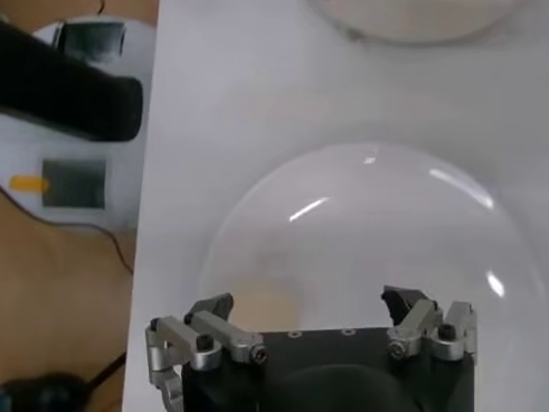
Input: Could you figure out which of the spot at (117, 310) and the spot at (327, 91) is farther away?
Output: the spot at (117, 310)
Input: Give me the depth of the spot at (210, 372).
Output: ~5.5 inches
Input: Checking: how far is the spot at (327, 319) from my camera right now?
Output: ~13.7 inches
Input: Give me the range from the camera to the spot at (503, 359).
Output: ~13.0 inches
Input: What distance is the spot at (470, 93) from the camera at?
Output: ~14.9 inches
Input: How far from the spot at (503, 359) is the spot at (470, 93)?
Output: ~10.5 inches
Input: Guess how far the spot at (71, 334) is from the lens.
Output: ~44.2 inches
